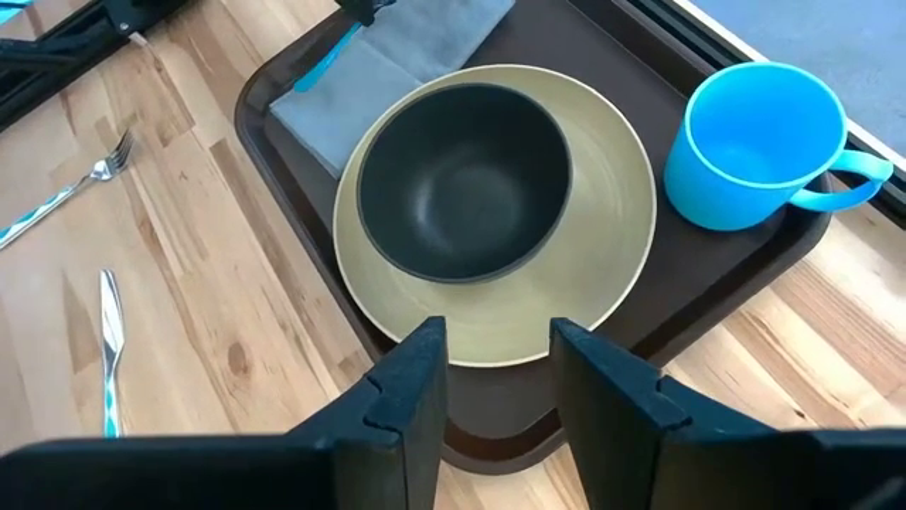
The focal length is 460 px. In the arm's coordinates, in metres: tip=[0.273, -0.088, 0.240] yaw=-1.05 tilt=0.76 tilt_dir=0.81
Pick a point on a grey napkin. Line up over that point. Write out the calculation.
Grey napkin: at (426, 34)
Where the gripper would land: (564, 401)
Gap right in the image ≈ -0.107 m
Gap up in the image ≈ 0.343 m
Image right, in the arm's axes = (cos(yaw), sin(yaw)) = (cos(-1.05), sin(-1.05)) = (0.498, -0.867)
Image up, in the arm's axes = (-sin(yaw), cos(yaw)) = (0.867, 0.498)
Move = gap right × image right + gap up × image up = -0.107 × (0.498, -0.867) + 0.343 × (0.867, 0.498) = (0.244, 0.264) m
Goal = tip + move = (0.273, -0.088) + (0.244, 0.264) = (0.517, 0.176) m
Distance to move = √(0.244² + 0.264²) = 0.359 m
Lined up already (within 0.02 m)? 0.359 ≥ 0.02, so no
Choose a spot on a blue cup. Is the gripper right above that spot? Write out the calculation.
Blue cup: at (759, 142)
Where the gripper would land: (564, 401)
Gap right in the image ≈ 0.151 m
Gap up in the image ≈ 0.173 m
Image right, in the arm's axes = (cos(yaw), sin(yaw)) = (cos(-1.05), sin(-1.05)) = (0.498, -0.867)
Image up, in the arm's axes = (-sin(yaw), cos(yaw)) = (0.867, 0.498)
Move = gap right × image right + gap up × image up = 0.151 × (0.498, -0.867) + 0.173 × (0.867, 0.498) = (0.225, -0.045) m
Goal = tip + move = (0.273, -0.088) + (0.225, -0.045) = (0.498, -0.133) m
Distance to move = √(0.225² + (-0.045)²) = 0.229 m
Lined up (within 0.02 m)? 0.229 ≥ 0.02, so no
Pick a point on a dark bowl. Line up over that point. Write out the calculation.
Dark bowl: at (467, 170)
Where the gripper would land: (564, 401)
Gap right in the image ≈ -0.062 m
Gap up in the image ≈ 0.175 m
Image right, in the arm's axes = (cos(yaw), sin(yaw)) = (cos(-1.05), sin(-1.05)) = (0.498, -0.867)
Image up, in the arm's axes = (-sin(yaw), cos(yaw)) = (0.867, 0.498)
Move = gap right × image right + gap up × image up = -0.062 × (0.498, -0.867) + 0.175 × (0.867, 0.498) = (0.121, 0.141) m
Goal = tip + move = (0.273, -0.088) + (0.121, 0.141) = (0.394, 0.053) m
Distance to move = √(0.121² + 0.141²) = 0.186 m
Lined up already (within 0.02 m)? 0.186 ≥ 0.02, so no
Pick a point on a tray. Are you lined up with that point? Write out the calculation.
Tray: at (592, 40)
Where the gripper would land: (564, 401)
Gap right in the image ≈ 0.048 m
Gap up in the image ≈ 0.314 m
Image right, in the arm's axes = (cos(yaw), sin(yaw)) = (cos(-1.05), sin(-1.05)) = (0.498, -0.867)
Image up, in the arm's axes = (-sin(yaw), cos(yaw)) = (0.867, 0.498)
Move = gap right × image right + gap up × image up = 0.048 × (0.498, -0.867) + 0.314 × (0.867, 0.498) = (0.296, 0.115) m
Goal = tip + move = (0.273, -0.088) + (0.296, 0.115) = (0.569, 0.027) m
Distance to move = √(0.296² + 0.115²) = 0.318 m
Lined up (within 0.02 m)? 0.318 ≥ 0.02, so no
